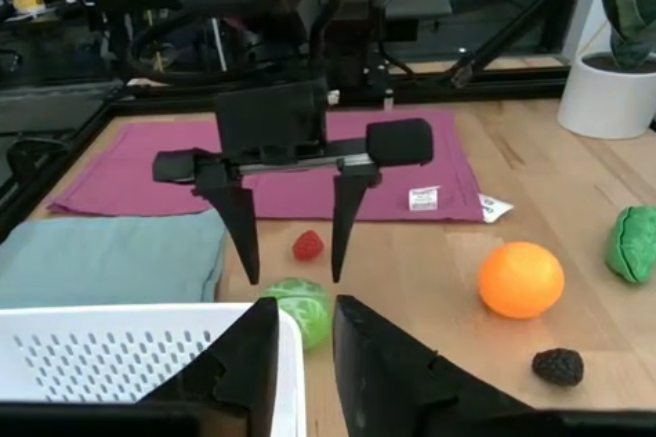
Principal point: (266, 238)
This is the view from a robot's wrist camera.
Along the camera axes (x forward, y right, z up), how far is the tupperware from the camera in each direction? Give signed values in millimeters. (263, -117, -75)
Give the coordinates of the cherry relative to where the fingertips meet when the gripper is closed, in millimeters, camera axes x forward, y right, z up. (276, 25, 13)
